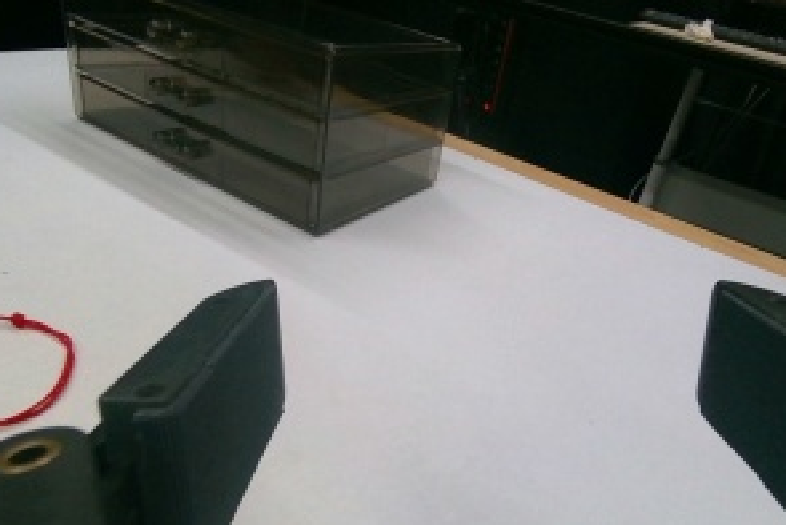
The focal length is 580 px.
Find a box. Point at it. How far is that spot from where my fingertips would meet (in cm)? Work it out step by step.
Where the fingertips would meet: pixel (486, 321), depth ~ 11.2 cm
Box: pixel (283, 94), depth ~ 31.1 cm
Ahead = object depth - fingertip depth = 31.1 - 11.2 = 19.9 cm
Right of the fingertips ~ -9.3 cm
Down from the fingertips ~ -10.8 cm
Total distance = sqrt(ahead**2 + right**2 + down**2) = sqrt(19.9**2 + (-9.3)**2 + (-10.8)**2) = 24.5 cm
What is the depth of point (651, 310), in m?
0.34
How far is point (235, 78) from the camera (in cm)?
32.6
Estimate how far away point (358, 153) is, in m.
0.34
